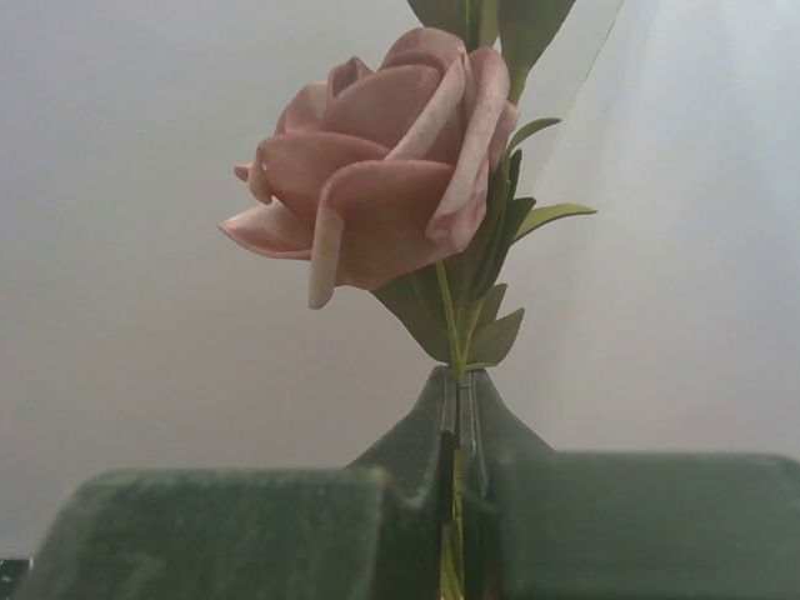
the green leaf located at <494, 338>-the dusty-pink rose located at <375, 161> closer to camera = The dusty-pink rose.
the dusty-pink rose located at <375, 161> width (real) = 48 mm.
